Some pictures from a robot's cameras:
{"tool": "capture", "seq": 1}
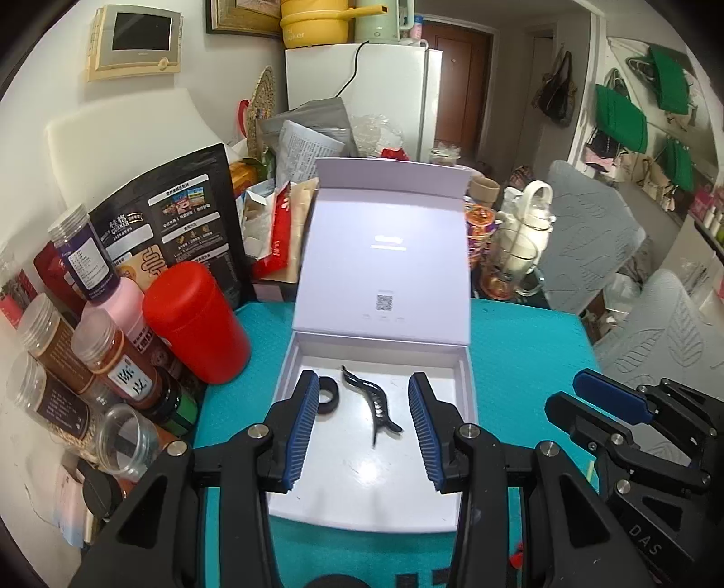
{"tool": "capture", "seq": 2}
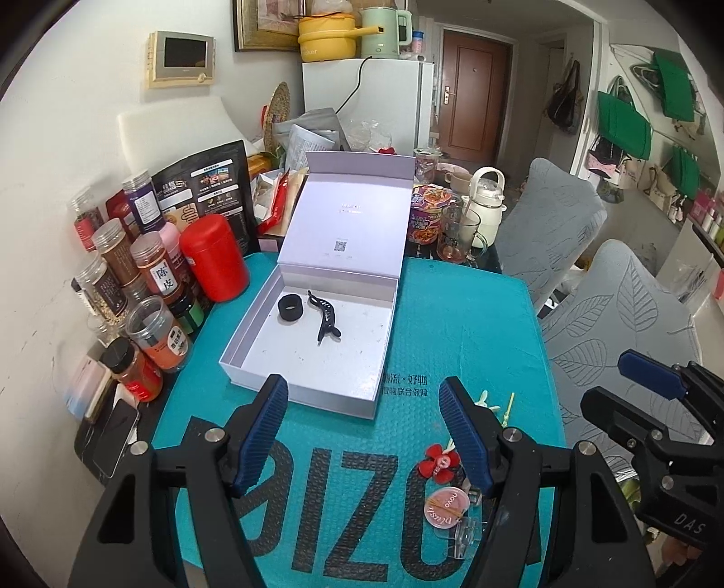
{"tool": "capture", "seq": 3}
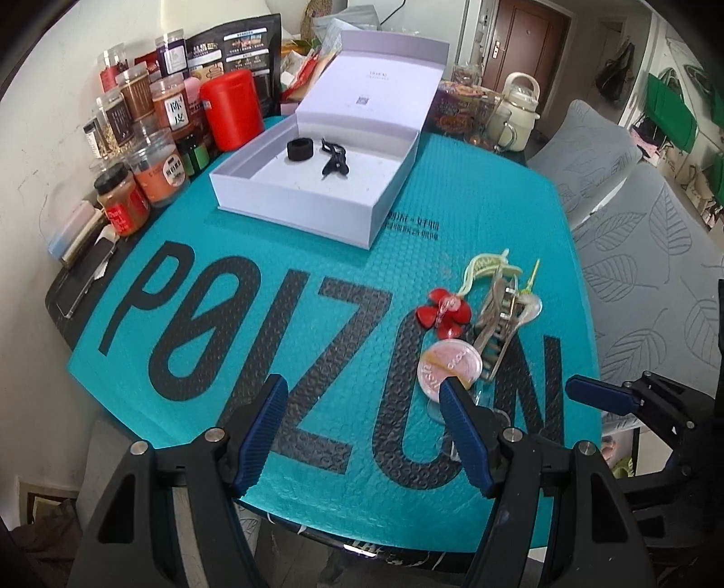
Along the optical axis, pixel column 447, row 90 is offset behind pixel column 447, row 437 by two hundred twenty-eight millimetres.
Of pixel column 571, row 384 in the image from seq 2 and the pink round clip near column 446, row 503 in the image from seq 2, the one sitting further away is pixel column 571, row 384 in the image from seq 2.
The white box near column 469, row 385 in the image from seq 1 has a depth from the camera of two hundred ninety-nine millimetres.
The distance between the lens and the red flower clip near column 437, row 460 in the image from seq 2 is two hundred eighty-seven millimetres.
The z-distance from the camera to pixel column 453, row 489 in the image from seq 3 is one hundred seventy-six millimetres.
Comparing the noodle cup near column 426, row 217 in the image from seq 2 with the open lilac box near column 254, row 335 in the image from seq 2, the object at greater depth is the noodle cup.
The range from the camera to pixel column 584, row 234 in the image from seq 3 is four hundred three millimetres.
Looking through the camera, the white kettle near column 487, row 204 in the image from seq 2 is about five hundred thirty-nine millimetres away.
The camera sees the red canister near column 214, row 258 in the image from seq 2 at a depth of four hundred thirty-five millimetres.
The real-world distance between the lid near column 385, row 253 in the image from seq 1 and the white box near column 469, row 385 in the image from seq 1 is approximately one hundred ninety-seven millimetres.
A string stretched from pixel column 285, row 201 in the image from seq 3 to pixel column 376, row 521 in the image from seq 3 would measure three hundred seventeen millimetres.
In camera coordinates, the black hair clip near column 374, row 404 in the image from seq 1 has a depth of three hundred twenty-one millimetres.
